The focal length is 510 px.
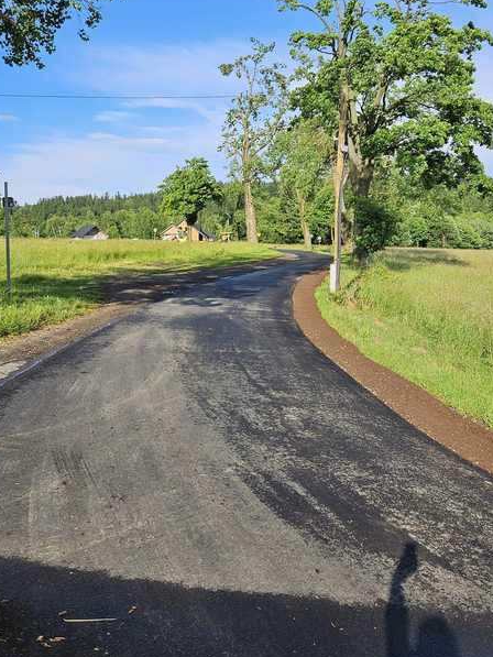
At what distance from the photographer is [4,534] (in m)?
3.69

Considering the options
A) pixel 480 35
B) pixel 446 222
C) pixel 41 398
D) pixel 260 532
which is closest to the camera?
pixel 260 532

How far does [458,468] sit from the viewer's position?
5.11 m

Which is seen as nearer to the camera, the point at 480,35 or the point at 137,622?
the point at 137,622

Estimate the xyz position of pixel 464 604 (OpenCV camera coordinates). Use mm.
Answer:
(1324, 1650, 3184)

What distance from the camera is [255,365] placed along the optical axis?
330 inches

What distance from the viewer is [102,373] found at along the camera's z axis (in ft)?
24.6

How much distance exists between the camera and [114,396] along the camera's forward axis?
6.54 meters

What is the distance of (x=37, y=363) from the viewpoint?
26.2 feet

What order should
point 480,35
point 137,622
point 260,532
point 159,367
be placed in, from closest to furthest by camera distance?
point 137,622
point 260,532
point 159,367
point 480,35

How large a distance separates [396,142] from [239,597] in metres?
22.4

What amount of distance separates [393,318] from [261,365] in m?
7.56

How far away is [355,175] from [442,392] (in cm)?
1847

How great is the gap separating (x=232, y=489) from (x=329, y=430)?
1809 millimetres

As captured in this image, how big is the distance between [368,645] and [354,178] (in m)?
23.4

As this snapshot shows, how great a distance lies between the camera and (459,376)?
8342mm

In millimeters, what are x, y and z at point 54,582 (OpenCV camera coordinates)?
(-1126, 1483, 3216)

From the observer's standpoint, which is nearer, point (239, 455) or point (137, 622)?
point (137, 622)

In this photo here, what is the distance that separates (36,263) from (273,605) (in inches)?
950

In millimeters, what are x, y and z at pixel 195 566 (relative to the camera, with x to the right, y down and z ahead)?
(-316, 1490, 3403)

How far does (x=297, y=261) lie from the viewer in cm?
3606

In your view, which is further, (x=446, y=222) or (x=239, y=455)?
(x=446, y=222)

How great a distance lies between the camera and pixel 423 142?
2060cm
